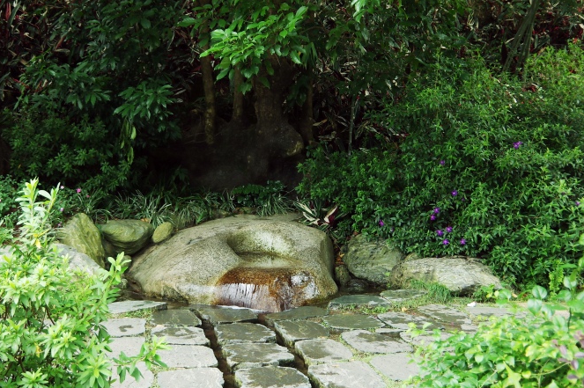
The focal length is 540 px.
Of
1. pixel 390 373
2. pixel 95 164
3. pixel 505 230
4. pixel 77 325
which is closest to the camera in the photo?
pixel 77 325

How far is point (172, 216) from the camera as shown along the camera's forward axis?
615 centimetres

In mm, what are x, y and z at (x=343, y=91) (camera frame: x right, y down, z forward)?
(585, -1177, 6492)

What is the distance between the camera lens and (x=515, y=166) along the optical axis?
4.97 meters

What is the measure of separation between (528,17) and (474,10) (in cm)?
122

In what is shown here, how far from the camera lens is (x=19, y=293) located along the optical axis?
5.28ft

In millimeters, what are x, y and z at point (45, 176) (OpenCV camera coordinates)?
(-2818, -199, 6092)

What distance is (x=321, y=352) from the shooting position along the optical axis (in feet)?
10.7

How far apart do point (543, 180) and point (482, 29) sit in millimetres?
4501

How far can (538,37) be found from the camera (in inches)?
350

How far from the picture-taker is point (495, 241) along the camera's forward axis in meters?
4.95

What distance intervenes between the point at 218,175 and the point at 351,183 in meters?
2.02

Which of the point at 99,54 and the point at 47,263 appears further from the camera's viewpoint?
the point at 99,54

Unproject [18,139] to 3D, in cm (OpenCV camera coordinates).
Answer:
(-298, -59, 581)

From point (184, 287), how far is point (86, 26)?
3.65 meters

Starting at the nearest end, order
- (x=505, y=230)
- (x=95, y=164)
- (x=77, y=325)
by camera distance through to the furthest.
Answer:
1. (x=77, y=325)
2. (x=505, y=230)
3. (x=95, y=164)

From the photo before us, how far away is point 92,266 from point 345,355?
96.4 inches

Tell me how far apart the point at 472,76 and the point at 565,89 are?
871 mm

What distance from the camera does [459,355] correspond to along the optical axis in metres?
1.94

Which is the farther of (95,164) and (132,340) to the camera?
(95,164)

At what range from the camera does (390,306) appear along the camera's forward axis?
14.2 ft

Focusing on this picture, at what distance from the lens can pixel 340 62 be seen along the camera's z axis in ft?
22.7
